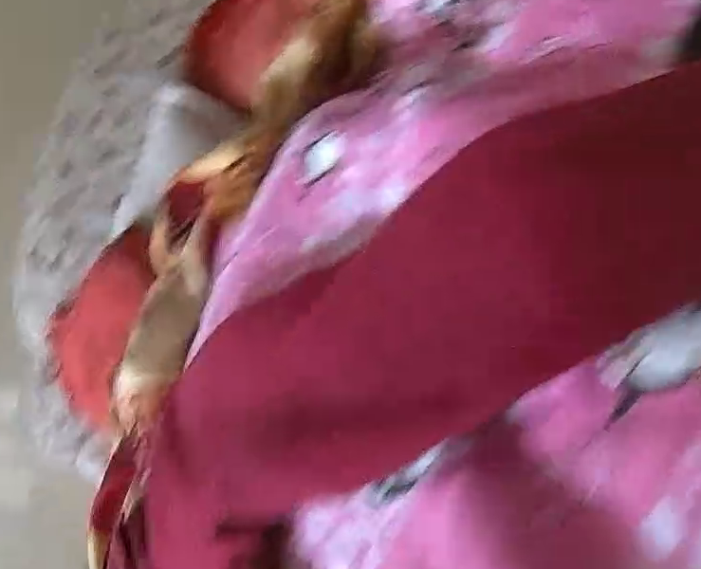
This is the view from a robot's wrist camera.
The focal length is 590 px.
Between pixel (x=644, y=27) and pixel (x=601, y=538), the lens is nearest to pixel (x=601, y=538).
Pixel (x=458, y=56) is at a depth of 28.6 cm.
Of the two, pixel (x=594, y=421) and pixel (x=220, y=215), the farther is pixel (x=220, y=215).
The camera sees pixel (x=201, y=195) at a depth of 53.8 cm.
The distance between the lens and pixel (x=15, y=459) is 136.6 cm.
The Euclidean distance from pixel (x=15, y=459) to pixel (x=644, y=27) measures 164.3 cm.
